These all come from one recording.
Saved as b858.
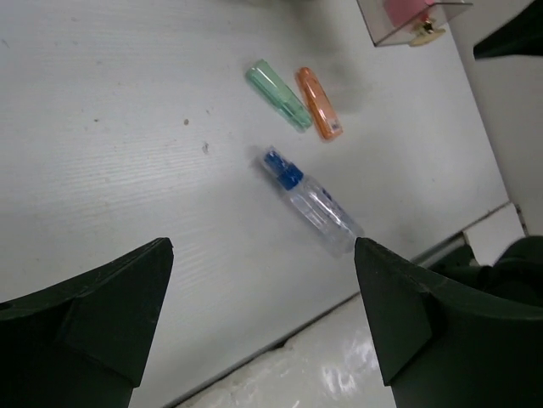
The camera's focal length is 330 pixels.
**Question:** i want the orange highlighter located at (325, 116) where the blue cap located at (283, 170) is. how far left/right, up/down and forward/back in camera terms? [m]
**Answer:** 0.048 m to the left / 0.065 m down / 0.056 m back

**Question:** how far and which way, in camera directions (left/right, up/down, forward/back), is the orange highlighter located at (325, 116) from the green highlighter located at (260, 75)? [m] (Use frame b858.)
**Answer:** 0.070 m to the right / 0.031 m down / 0.037 m forward

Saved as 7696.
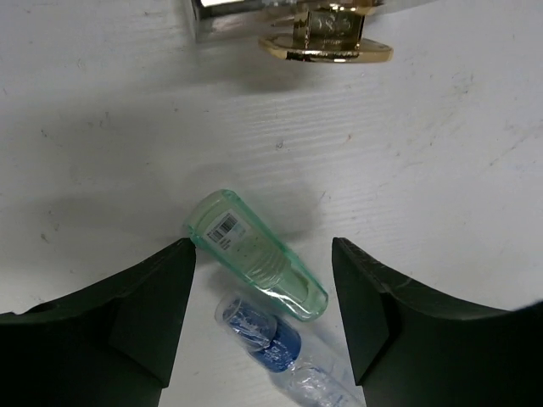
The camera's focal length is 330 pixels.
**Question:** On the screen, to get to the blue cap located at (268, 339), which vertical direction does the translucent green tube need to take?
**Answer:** Down

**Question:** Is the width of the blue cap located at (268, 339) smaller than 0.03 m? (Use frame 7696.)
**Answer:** Yes

